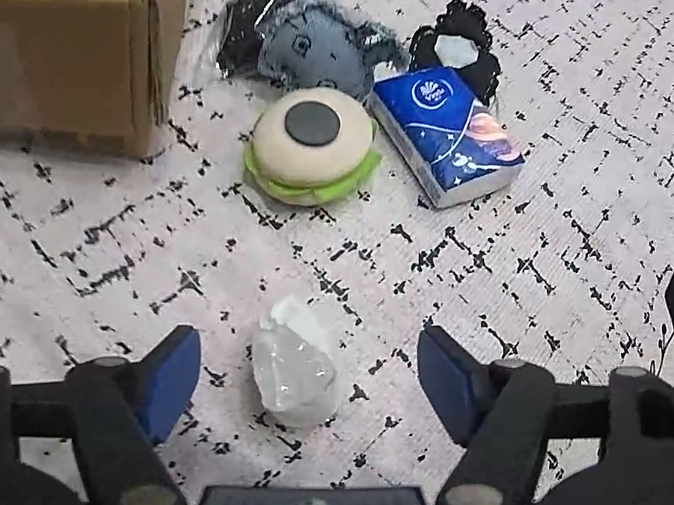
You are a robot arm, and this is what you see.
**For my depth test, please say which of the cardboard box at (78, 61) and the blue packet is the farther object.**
blue packet

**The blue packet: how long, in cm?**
7.3

